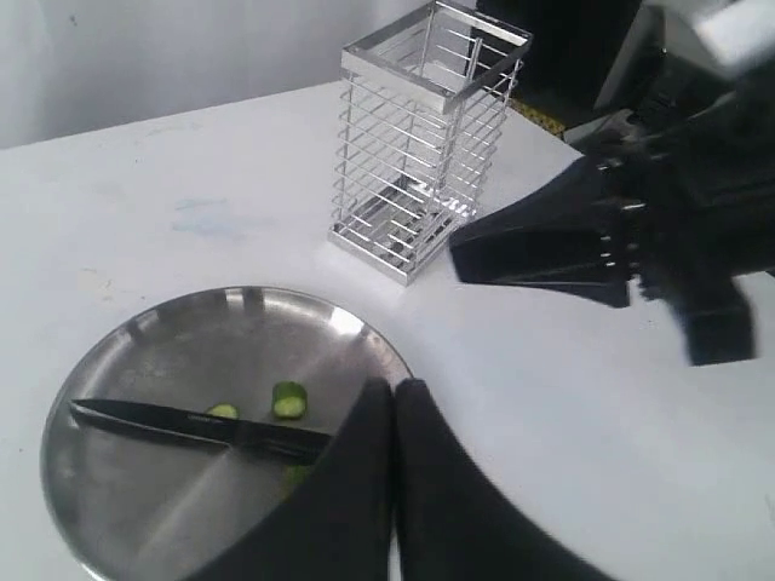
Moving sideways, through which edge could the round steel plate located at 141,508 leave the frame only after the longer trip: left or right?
Right.

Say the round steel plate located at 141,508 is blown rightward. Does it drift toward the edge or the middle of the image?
The middle.

